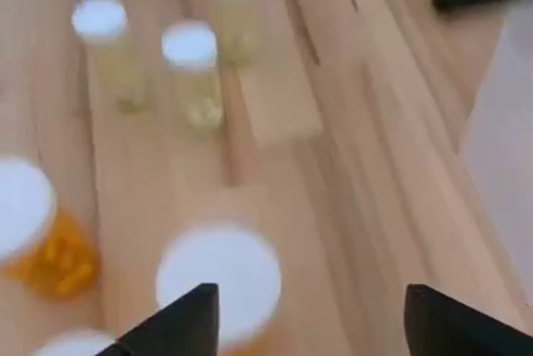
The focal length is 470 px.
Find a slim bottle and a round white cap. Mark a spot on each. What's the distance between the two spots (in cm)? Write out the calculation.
Slim bottle: pixel (98, 18), depth ≈ 23.2 cm
Round white cap: pixel (221, 254), depth ≈ 17.1 cm
Difference in the image plane ≈ 13.4 cm
Depth difference = 23.2 − 17.1 = 6.1 cm
Distance = √(difference in the image plane² + depth difference²) = √(13.4² + 6.1²) = 14.7 cm
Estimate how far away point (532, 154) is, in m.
0.27
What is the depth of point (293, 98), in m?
0.29
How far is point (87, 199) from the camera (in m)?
0.26
